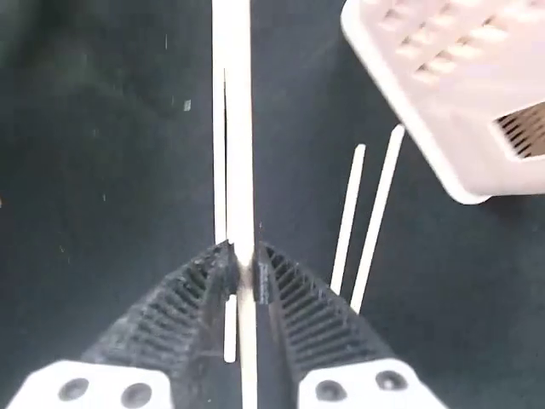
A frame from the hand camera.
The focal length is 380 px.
Which sits closer to the camera, the spot at pixel 103,176 or the spot at pixel 516,40, in this frame?

the spot at pixel 516,40

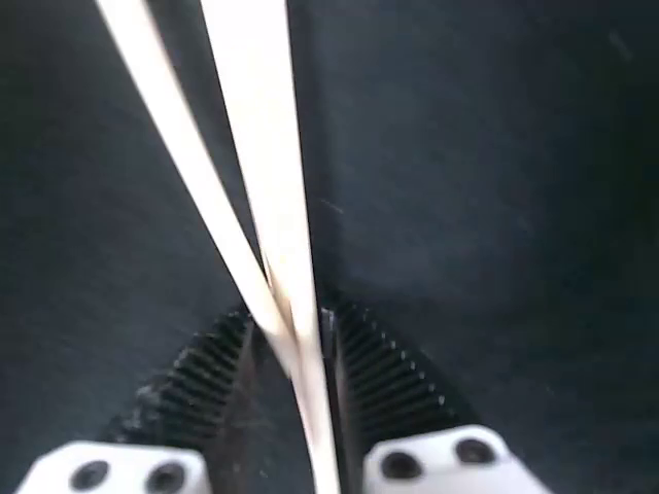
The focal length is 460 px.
Which sits closer to the camera, the spot at pixel 317,362 or the spot at pixel 354,91, in this frame?

the spot at pixel 354,91

